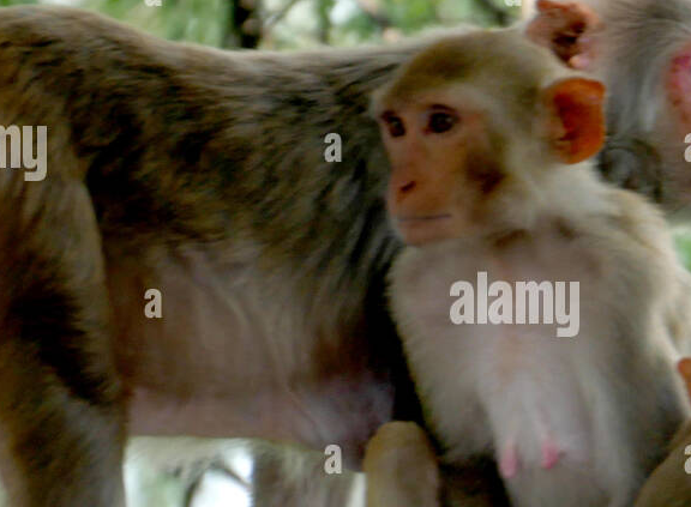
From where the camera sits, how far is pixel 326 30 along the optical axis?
6.04 metres

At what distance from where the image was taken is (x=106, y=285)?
349 cm

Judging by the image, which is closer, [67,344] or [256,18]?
[67,344]

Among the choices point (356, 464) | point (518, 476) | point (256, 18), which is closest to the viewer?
point (518, 476)

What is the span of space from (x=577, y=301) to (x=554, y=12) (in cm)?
87

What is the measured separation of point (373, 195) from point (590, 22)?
60 centimetres

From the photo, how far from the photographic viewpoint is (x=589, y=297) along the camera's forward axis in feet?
10.6

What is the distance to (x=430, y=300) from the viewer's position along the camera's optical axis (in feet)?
11.1

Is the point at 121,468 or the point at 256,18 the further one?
the point at 256,18

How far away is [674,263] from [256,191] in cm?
78

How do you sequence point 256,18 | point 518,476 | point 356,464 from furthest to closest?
point 256,18, point 356,464, point 518,476

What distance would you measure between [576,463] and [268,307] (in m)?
0.72

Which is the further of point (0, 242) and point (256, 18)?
point (256, 18)

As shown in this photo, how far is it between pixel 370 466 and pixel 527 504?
0.27 m

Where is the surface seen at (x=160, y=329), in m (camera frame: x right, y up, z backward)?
(-0.33, -0.14, -3.59)

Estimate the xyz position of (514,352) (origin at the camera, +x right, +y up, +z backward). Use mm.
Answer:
(279, -165, -3271)

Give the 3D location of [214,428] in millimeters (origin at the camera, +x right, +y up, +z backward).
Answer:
(-249, -332, -3776)

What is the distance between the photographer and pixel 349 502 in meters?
4.04

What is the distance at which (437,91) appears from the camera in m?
3.30

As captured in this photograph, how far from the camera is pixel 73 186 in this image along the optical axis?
3.44 meters

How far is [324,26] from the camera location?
19.8 feet

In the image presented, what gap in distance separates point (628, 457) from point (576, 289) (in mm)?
296

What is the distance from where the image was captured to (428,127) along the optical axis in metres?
3.30
